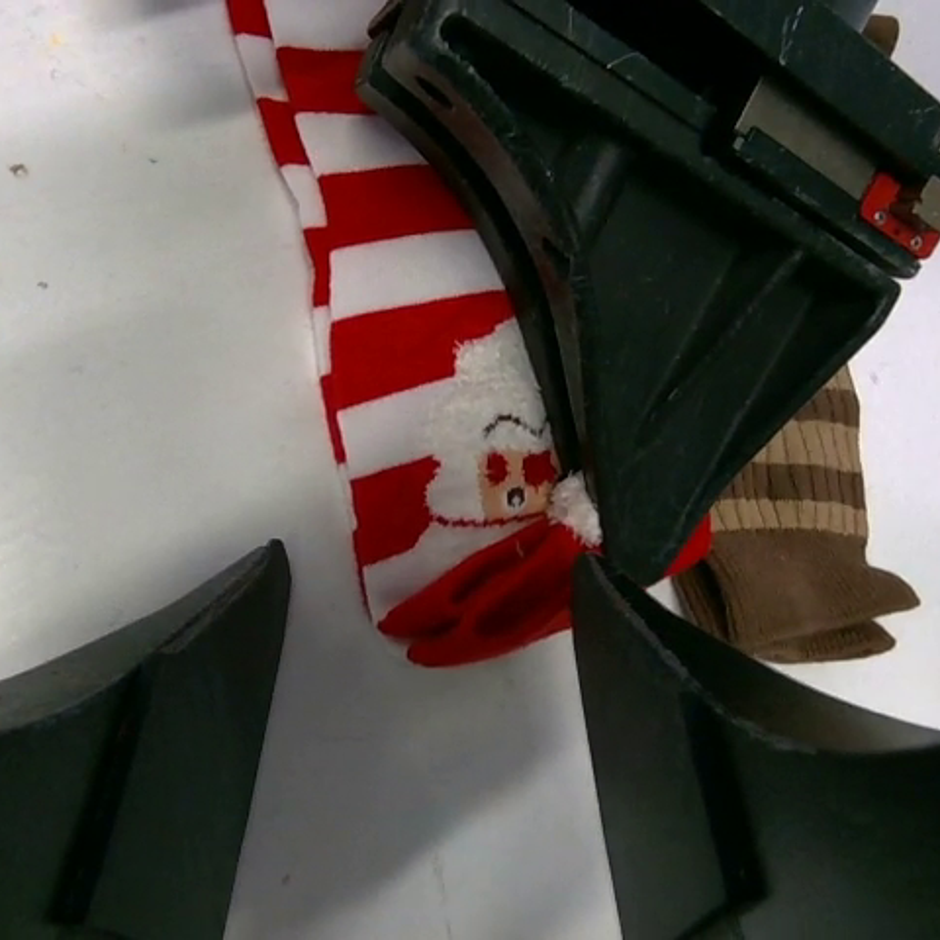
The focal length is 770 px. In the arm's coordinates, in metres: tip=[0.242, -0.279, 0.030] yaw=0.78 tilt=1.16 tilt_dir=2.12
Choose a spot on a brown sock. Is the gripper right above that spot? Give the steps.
Brown sock: at (788, 588)
Spot straight below the gripper: (392, 573)
Gap right in the image ≈ 0.109 m
Gap up in the image ≈ 0.001 m
Image right, in the arm's axes = (cos(yaw), sin(yaw)) = (cos(0.78), sin(0.78)) = (0.711, 0.703)
Image up, in the arm's axes = (-sin(yaw), cos(yaw)) = (-0.703, 0.711)
Move = gap right × image right + gap up × image up = 0.109 × (0.711, 0.703) + 0.001 × (-0.703, 0.711) = (0.077, 0.077) m
New position = tip + move = (0.242, -0.279) + (0.077, 0.077) = (0.319, -0.202) m
Distance to move = √(0.077² + 0.077²) = 0.109 m
Lined up (within 0.02 m)? 0.109 ≥ 0.02, so no
